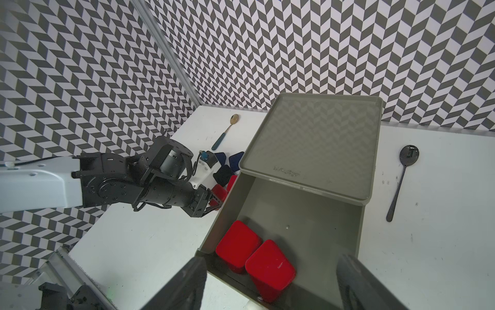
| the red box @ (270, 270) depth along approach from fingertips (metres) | 0.086 |
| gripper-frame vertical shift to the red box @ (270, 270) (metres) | down by 0.138 |
